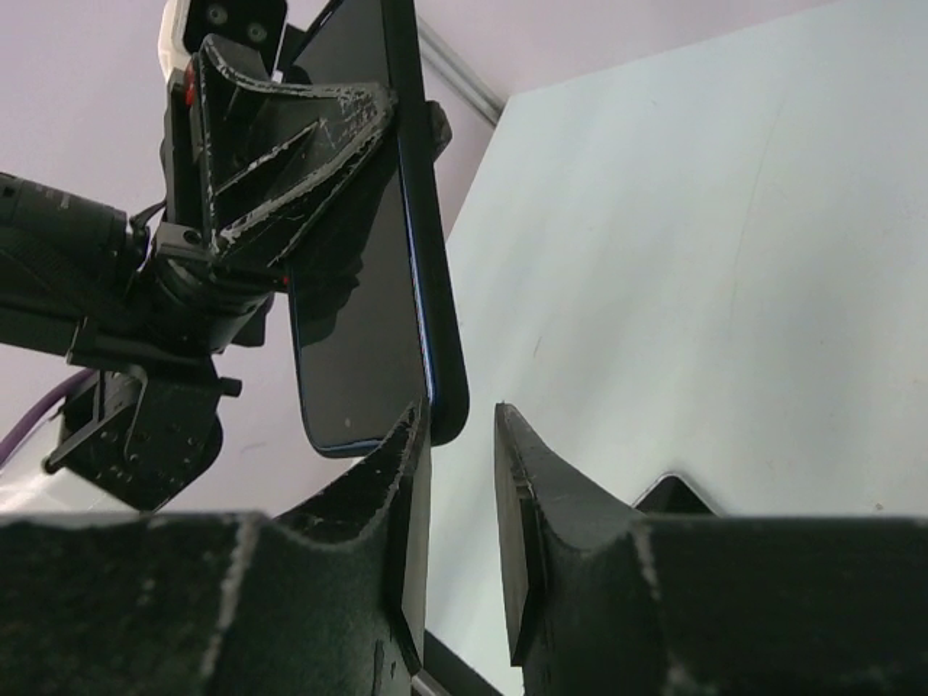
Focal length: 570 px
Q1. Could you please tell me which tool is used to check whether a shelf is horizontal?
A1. A spirit level

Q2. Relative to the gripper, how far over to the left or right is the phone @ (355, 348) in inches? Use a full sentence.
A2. Lining my fingers up with the phone @ (355, 348) takes a sideways move of 1.3 inches left.

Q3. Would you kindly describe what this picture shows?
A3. A black robot arm's gripper holds a dark, glossy, phone-like slab above a white surface, with another pair of dark gripper jaws in the foreground.

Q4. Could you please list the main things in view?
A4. Robot arm, gripper jaws, black phone-like slabs, white surface

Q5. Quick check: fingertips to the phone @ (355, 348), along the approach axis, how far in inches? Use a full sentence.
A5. Only counting the approach direction, the phone @ (355, 348) is forward of the fingertip plane by 1.2 inches.

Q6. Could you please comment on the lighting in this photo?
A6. The scene is brightly lit, with the pale surface and walls contrasting with the dark equipment.

